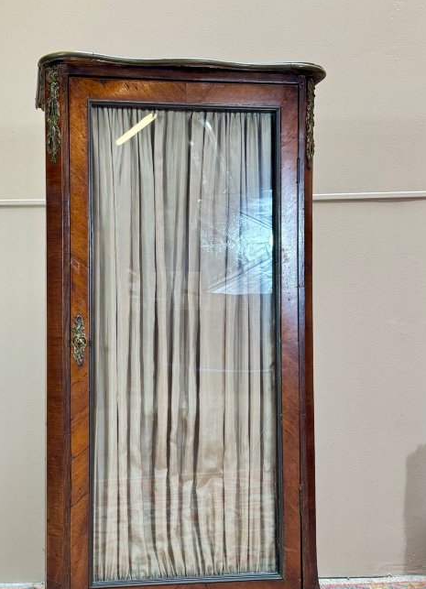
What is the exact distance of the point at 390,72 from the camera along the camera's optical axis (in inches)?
110

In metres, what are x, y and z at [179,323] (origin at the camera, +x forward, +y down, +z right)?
(2.03, 0.08, -0.09)

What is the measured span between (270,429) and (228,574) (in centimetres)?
41

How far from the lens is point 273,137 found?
2077mm

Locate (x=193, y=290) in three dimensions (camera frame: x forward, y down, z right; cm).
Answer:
(204, -1, -5)

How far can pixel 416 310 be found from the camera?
2.78m

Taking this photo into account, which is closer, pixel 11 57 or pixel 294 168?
pixel 294 168

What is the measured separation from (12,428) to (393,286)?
148 cm

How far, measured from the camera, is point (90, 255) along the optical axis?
197 cm

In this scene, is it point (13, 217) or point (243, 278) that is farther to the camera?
point (13, 217)

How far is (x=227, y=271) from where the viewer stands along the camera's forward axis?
206 centimetres

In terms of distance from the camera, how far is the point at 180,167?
6.68 ft

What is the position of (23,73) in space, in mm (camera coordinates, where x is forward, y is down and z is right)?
(2665, -795, -683)

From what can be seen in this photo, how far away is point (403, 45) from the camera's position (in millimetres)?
2795

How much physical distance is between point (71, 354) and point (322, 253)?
1.16 metres

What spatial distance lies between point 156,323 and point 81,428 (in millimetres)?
343

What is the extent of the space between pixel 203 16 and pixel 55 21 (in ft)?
1.76

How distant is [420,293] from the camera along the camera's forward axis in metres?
2.78

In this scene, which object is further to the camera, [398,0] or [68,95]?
[398,0]

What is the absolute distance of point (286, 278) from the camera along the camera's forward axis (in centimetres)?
207

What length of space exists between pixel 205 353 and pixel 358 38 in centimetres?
142
